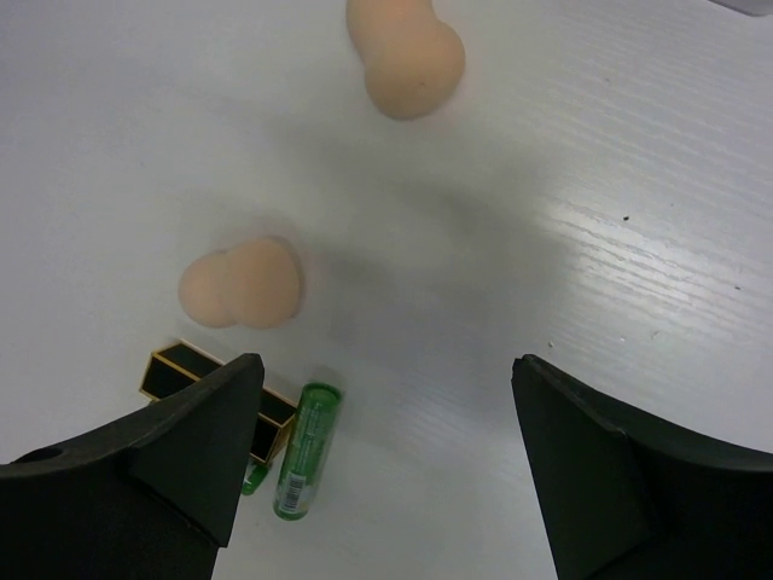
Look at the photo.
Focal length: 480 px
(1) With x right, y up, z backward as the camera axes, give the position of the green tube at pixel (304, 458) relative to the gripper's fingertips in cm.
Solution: (-3.9, -5.4, -7.2)
